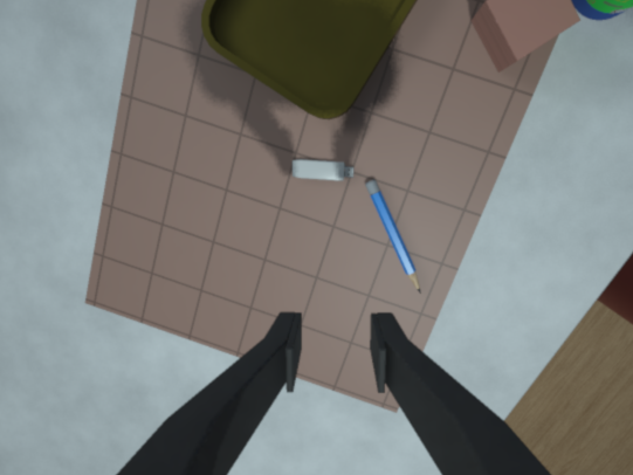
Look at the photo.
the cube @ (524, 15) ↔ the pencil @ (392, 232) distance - 15.9 centimeters
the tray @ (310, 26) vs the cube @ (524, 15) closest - the cube
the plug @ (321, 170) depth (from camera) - 30.6 centimeters
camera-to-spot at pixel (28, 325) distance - 38.4 centimeters
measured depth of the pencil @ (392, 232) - 30.5 centimeters
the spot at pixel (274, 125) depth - 31.0 centimeters
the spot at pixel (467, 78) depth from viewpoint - 28.2 centimeters
